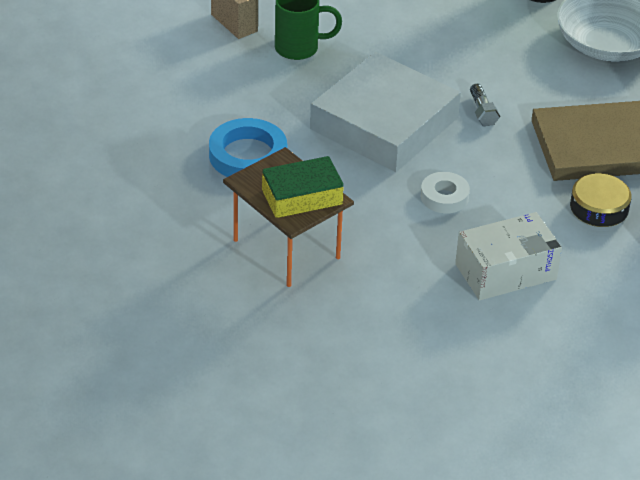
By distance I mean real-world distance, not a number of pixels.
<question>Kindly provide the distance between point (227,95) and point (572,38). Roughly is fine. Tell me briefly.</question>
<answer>Somewhere around 0.5 metres.</answer>
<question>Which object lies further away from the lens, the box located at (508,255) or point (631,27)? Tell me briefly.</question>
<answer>I'd go with point (631,27).</answer>
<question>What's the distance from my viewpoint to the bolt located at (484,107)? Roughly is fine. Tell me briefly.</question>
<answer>The camera is 2.9 metres from the bolt located at (484,107).</answer>
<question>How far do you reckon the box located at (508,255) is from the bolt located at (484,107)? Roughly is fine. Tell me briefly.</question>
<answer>About 0.4 metres apart.</answer>
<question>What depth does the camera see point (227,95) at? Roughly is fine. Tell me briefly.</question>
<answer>The camera is 2.9 metres from point (227,95).</answer>
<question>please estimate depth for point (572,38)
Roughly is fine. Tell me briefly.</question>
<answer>It's 3.0 metres away.</answer>
